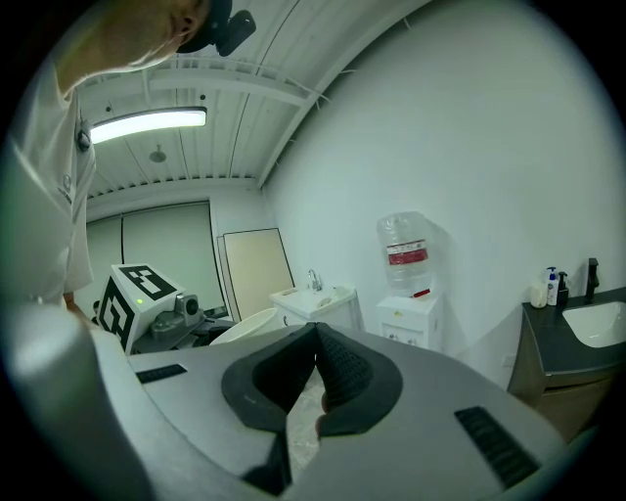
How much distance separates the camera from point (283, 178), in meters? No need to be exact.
2.08 m
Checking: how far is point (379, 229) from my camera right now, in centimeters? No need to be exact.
77 cm
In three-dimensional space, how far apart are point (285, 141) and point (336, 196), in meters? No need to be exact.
1.15 m
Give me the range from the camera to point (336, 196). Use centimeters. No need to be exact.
129 cm
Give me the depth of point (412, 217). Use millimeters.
634 mm
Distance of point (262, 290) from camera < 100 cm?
Nope
